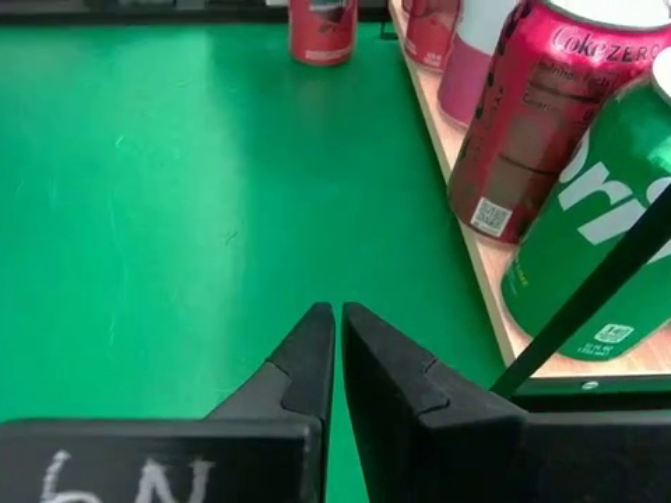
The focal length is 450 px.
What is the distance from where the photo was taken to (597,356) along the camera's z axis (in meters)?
0.200

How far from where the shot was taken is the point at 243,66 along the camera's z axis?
1.430ft

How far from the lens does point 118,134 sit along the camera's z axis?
1.191 feet

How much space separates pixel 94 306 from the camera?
10.40 inches

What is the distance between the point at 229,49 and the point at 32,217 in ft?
0.845

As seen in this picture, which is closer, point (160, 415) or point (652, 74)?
point (652, 74)

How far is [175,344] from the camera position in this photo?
0.833 ft

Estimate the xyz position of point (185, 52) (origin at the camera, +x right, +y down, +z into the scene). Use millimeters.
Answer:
(-152, -201, 447)

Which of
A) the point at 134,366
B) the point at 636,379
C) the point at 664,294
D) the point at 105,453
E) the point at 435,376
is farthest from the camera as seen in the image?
the point at 134,366

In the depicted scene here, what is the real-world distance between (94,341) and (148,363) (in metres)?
0.037

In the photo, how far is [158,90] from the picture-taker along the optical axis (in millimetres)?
404

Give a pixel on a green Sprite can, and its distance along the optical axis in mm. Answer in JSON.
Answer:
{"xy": [599, 213], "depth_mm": 160}

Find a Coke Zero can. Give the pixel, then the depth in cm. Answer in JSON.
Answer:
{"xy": [544, 126], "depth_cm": 19.5}

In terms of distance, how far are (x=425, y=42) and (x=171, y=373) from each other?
0.957ft

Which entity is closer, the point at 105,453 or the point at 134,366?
the point at 105,453

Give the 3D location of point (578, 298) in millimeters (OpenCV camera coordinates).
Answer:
(85, 16, 166)

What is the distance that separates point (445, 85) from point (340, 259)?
0.138 meters

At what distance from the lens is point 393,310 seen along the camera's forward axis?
0.915 feet

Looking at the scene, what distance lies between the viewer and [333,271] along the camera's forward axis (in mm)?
293
